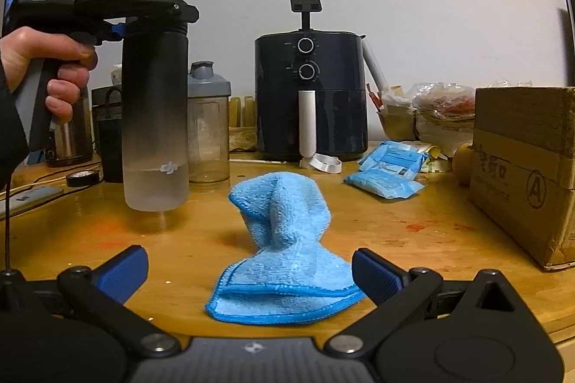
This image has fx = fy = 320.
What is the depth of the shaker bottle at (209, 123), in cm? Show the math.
True size ≈ 19.6 cm
Endpoints: (209, 61), (209, 183)
Size in the image = 183 - 61 = 122 px
Depth = focal length * true size / size in the image = 320 * 19.6 / 122 = 51.4 cm
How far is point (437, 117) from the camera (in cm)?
51.8
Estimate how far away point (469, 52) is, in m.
0.89
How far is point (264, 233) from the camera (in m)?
0.28
